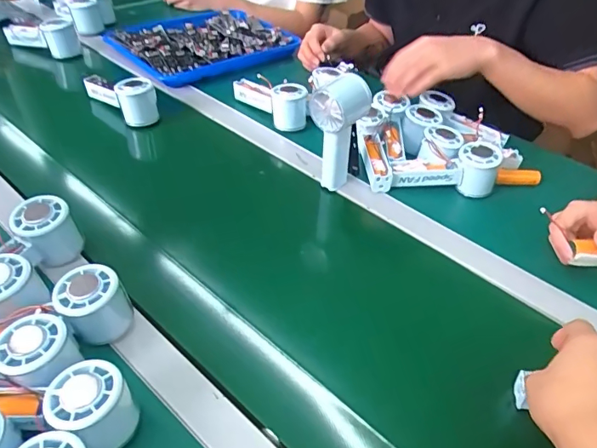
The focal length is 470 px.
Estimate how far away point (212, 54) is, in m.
0.928
